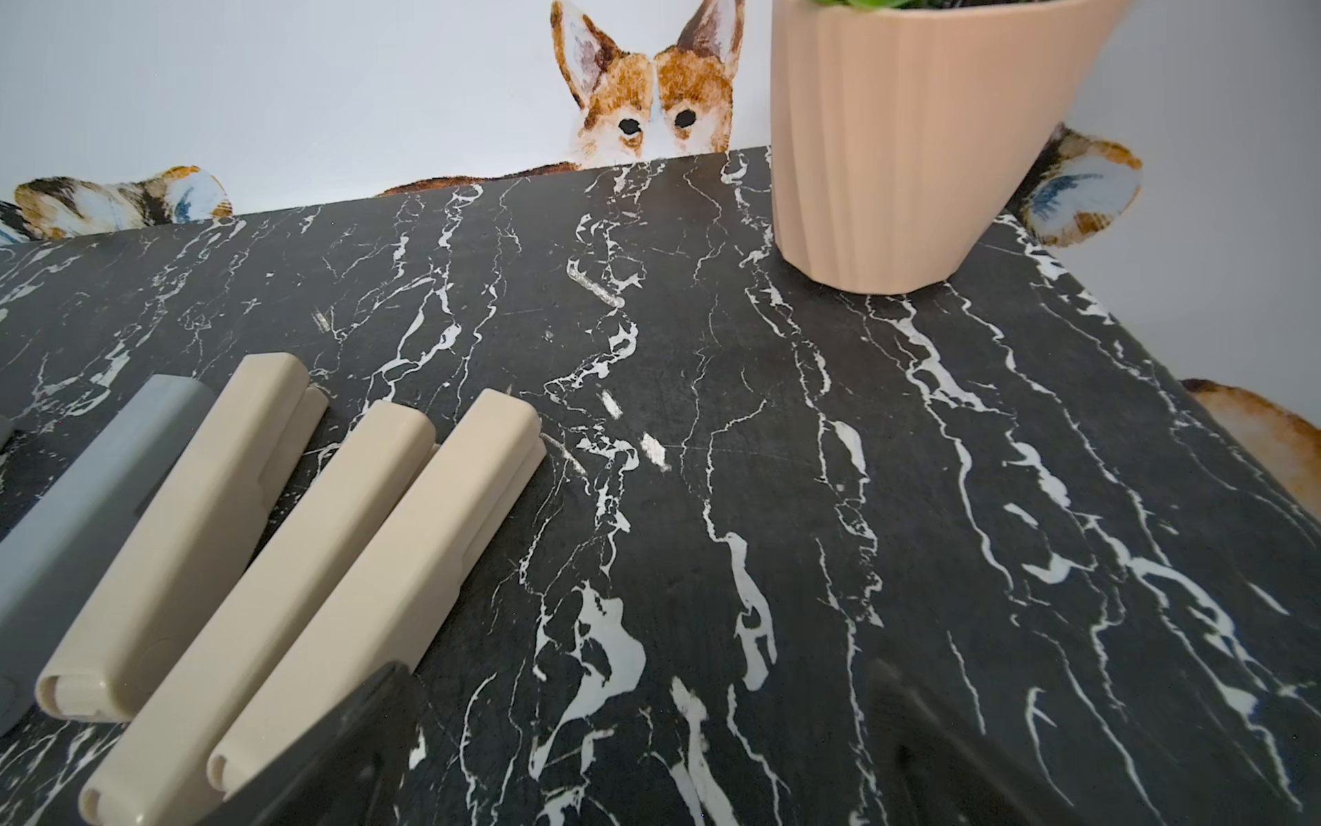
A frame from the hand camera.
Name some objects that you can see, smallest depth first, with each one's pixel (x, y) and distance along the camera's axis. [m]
- beige plastic case: [155, 772]; 0.128 m
- beige plastic case: [391, 604]; 0.147 m
- beige plastic case: [203, 525]; 0.177 m
- pink plant pot: [898, 136]; 0.179 m

